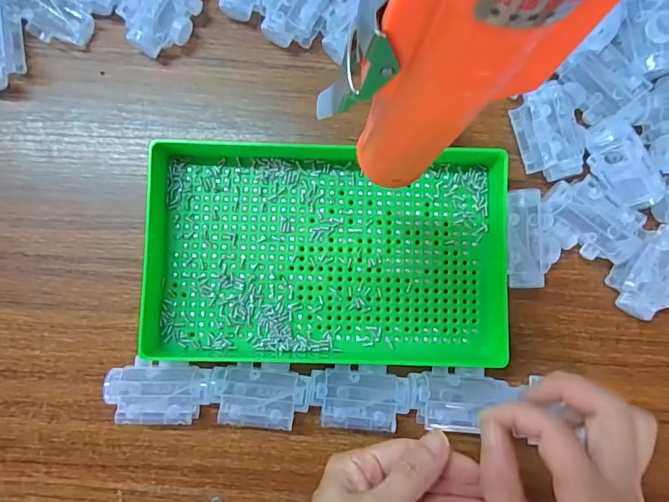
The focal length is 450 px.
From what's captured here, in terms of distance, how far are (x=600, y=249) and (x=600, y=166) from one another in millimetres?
59

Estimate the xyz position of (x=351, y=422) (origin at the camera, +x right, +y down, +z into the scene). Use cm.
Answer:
(1.1, 11.6, 30.6)

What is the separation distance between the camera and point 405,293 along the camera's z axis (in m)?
0.33

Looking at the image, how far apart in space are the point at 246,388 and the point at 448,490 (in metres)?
0.14

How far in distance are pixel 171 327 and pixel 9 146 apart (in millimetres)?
182

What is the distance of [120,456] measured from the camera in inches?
12.82

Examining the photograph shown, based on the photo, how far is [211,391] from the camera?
1.008 ft

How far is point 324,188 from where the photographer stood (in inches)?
13.04

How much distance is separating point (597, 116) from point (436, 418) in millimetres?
249

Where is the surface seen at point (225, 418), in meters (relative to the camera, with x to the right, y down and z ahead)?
(-0.073, 0.112, 0.300)

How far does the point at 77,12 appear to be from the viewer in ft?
1.10

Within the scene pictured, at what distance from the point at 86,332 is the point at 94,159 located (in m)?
0.13

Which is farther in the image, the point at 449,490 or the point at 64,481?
the point at 64,481

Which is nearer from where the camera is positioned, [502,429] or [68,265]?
[502,429]

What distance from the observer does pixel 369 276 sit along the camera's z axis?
1.077 ft

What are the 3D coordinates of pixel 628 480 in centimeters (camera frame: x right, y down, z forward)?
(14.5, 11.3, 22.5)

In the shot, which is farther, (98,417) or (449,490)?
(98,417)

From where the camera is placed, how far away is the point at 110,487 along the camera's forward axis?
12.74 inches

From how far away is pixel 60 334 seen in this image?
33.0 cm

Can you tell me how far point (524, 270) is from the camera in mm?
322

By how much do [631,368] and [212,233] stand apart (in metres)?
0.33
